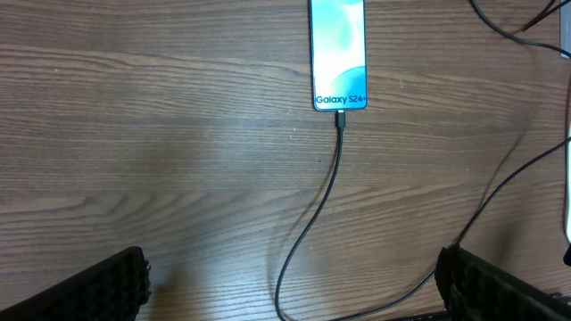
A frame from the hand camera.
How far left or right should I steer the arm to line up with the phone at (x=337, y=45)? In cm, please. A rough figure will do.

7 right

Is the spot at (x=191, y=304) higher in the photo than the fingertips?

No

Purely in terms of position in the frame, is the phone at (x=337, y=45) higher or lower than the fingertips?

Higher

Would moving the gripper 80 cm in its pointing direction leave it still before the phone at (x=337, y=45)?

No

